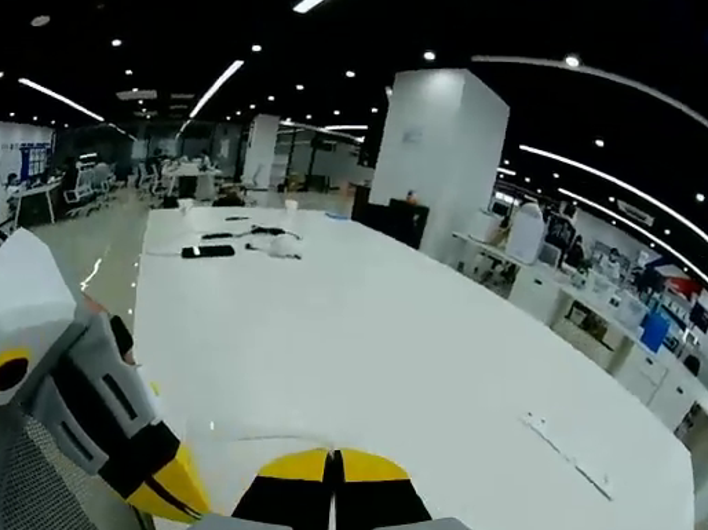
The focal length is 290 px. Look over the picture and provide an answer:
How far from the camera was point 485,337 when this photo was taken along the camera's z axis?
702 millimetres

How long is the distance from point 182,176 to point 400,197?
3.597 m

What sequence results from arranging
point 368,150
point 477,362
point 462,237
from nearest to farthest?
point 477,362 → point 462,237 → point 368,150

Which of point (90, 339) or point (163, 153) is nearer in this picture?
point (90, 339)

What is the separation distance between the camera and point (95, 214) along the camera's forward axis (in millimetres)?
3575

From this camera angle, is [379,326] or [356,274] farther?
[356,274]

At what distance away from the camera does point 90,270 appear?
2.074 metres

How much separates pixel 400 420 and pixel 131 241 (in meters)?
3.848

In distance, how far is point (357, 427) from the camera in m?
0.348

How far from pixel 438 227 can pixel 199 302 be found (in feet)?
8.320

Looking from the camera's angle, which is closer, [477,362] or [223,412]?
[223,412]

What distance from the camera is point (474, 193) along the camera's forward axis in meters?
2.921

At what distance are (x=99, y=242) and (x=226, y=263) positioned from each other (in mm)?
3496

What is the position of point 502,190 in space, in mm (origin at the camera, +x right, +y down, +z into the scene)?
(3177, -1689, 5549)

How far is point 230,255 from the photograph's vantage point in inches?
32.57

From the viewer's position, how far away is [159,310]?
1.562ft

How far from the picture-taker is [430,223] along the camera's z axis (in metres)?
2.785

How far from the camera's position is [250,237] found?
1040mm

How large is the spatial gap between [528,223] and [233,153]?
244.51 inches

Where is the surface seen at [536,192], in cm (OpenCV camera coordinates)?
(402.9, -175.4, 538.7)

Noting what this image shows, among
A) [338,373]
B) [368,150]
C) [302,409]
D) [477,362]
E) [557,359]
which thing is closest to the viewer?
[302,409]

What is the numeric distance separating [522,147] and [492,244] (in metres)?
3.067

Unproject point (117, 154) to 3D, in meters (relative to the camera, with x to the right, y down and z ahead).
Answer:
(-5.166, -2.782, 4.603)
